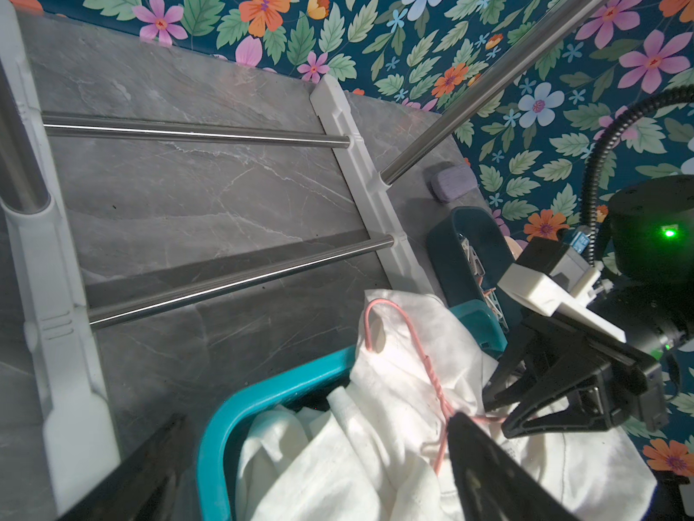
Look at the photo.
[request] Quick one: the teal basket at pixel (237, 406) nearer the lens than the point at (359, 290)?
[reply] yep
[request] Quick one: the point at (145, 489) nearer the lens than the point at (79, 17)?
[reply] yep
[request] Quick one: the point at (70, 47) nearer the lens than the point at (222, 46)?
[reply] yep
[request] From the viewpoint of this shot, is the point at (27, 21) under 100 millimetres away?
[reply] nope
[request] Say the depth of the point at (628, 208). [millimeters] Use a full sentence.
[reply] Measured from the camera, the point at (628, 208) is 236 millimetres away.
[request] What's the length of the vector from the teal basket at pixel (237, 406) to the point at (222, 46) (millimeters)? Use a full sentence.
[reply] The segment joining the teal basket at pixel (237, 406) and the point at (222, 46) has a length of 463 millimetres.
